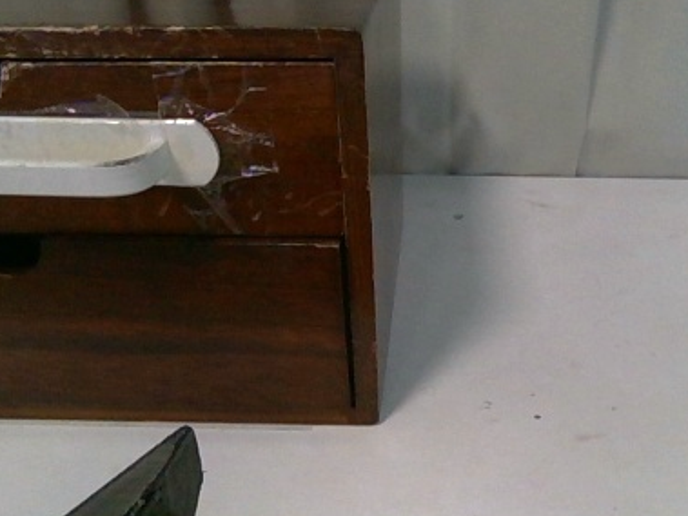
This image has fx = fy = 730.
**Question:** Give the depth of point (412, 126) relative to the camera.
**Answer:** Around 660 mm

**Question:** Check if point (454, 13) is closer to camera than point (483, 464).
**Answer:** No

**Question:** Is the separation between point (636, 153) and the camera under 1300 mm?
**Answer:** Yes

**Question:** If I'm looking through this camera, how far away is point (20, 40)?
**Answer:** Around 312 mm

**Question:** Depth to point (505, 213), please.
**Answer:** Around 614 mm

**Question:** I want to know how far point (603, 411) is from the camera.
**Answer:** Around 395 mm

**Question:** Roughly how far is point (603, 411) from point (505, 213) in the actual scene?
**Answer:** Around 253 mm

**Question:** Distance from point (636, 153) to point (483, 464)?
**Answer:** Around 392 mm

